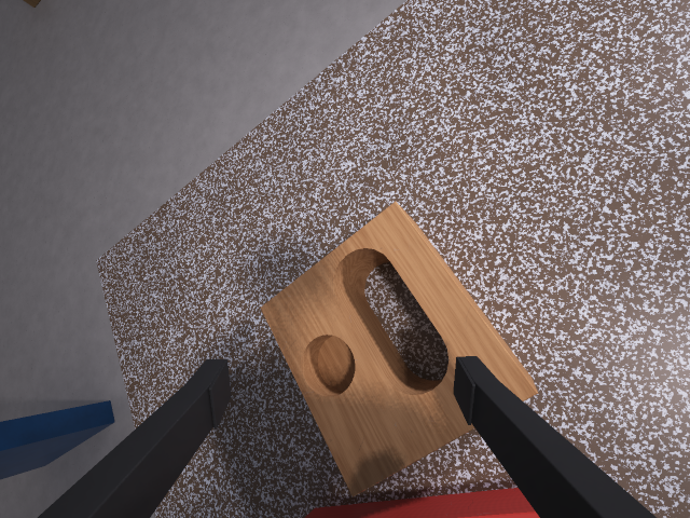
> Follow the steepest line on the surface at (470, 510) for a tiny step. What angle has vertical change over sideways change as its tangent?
around 90 deg
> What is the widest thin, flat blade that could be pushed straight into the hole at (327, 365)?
around 3.5 centimeters
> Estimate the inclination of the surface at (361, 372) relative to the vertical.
around 90 deg
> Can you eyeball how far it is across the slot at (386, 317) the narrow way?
around 3.9 centimeters
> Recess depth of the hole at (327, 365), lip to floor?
around 2.0 centimeters
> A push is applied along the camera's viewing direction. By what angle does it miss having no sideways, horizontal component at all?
around 26 deg
